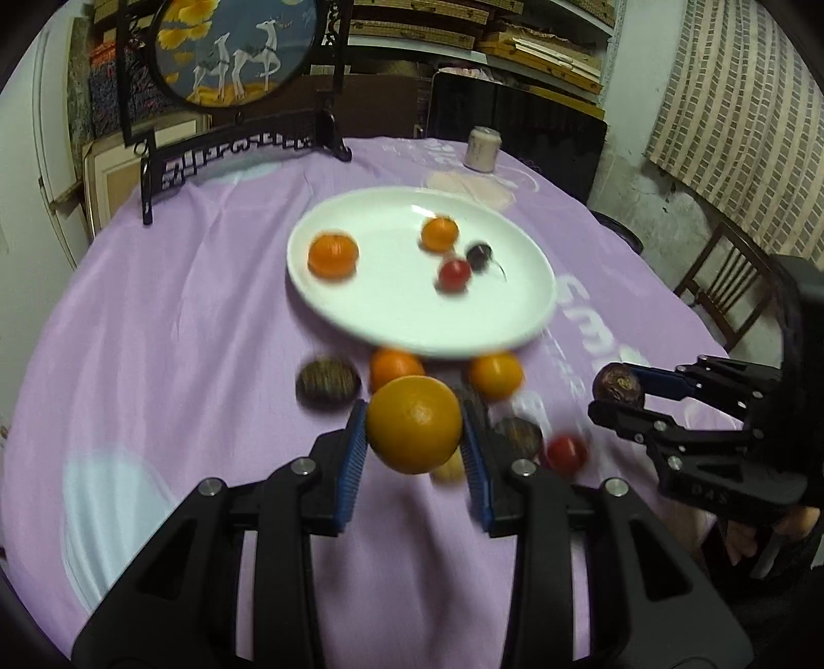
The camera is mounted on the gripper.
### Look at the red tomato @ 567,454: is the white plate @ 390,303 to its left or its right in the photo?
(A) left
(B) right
(A)

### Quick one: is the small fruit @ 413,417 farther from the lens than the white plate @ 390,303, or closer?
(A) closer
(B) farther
(A)

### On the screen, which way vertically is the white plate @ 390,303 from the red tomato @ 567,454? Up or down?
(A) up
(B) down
(A)

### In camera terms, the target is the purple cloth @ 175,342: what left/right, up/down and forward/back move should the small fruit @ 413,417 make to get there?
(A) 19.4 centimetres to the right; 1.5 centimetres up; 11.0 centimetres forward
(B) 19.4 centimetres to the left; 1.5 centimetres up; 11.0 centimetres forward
(B)

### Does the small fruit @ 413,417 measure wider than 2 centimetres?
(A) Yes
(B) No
(A)

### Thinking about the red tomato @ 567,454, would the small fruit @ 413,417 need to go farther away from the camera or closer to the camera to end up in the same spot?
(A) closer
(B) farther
(B)

